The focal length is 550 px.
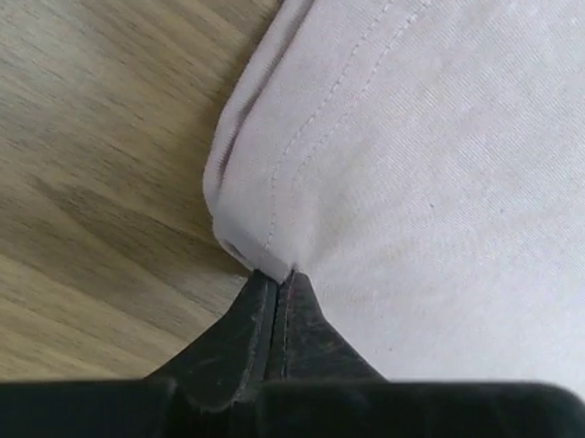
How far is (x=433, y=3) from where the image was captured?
126 millimetres

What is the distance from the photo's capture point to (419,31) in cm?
12.8

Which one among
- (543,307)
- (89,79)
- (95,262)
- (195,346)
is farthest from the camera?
(543,307)

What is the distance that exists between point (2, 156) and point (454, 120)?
0.361ft

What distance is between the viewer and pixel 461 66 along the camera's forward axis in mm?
134

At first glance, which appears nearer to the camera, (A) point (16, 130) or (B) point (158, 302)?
(A) point (16, 130)

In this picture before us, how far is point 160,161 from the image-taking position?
133 millimetres

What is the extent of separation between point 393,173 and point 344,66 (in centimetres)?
3.1

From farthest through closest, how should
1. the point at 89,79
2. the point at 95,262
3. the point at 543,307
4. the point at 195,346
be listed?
the point at 543,307
the point at 95,262
the point at 89,79
the point at 195,346

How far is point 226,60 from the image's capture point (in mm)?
124

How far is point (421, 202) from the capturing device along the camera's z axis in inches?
5.89

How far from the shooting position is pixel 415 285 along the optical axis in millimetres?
166

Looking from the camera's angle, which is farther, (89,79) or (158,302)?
(158,302)

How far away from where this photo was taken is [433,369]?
18.7 cm

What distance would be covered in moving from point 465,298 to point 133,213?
0.344ft

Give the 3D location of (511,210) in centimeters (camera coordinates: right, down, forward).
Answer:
(6.4, -0.2, 15.8)

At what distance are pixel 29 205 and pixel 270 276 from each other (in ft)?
0.200

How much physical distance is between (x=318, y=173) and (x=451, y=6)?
2.01 inches

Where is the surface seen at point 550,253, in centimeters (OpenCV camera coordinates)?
(8.1, 1.1, 16.9)

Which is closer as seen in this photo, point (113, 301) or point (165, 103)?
point (165, 103)

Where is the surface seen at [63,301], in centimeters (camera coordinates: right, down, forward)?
(-6.2, 2.2, 14.7)

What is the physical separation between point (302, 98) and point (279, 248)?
0.042m

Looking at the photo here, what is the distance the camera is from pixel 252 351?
0.295 ft
